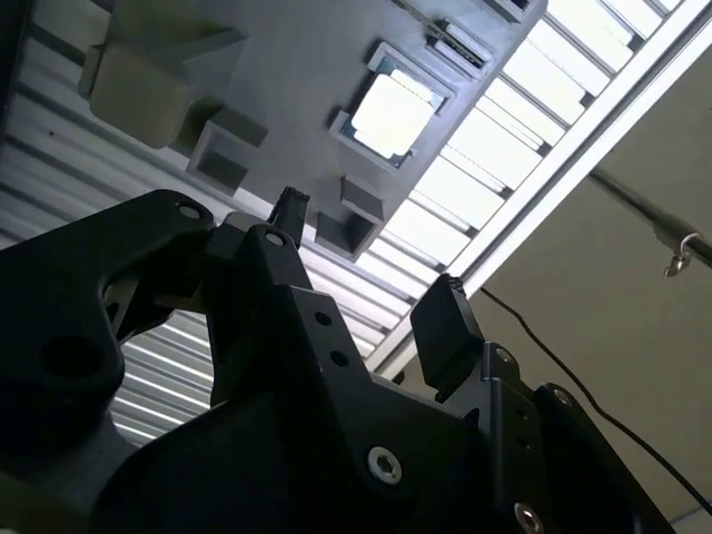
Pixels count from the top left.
Distance of the surface at (243,258) relative to the surface at (227,258)?
Answer: 0.3 cm.
Depth estimate for the surface at (710,371), please.
(a) 154.0 cm (b) 295.4 cm (c) 80.2 cm (d) 566.9 cm
Answer: (a) 154.0 cm
How far from the camera would you say the surface at (221,164) is?
(a) 14.1 cm (b) 29.5 cm (c) 62.0 cm (d) 6.7 cm
Answer: (b) 29.5 cm
Looking at this photo, what's the depth of the surface at (356,279)?
(a) 20.8 cm (b) 36.9 cm (c) 11.7 cm (d) 6.6 cm
Answer: (b) 36.9 cm
What's the distance to the surface at (243,258) from the camera position?
(a) 10.0 cm (b) 4.6 cm
Answer: (a) 10.0 cm
What's the distance to the surface at (190,442) from the camera position?
(a) 15.2 cm (b) 9.6 cm (c) 6.1 cm
Answer: (c) 6.1 cm
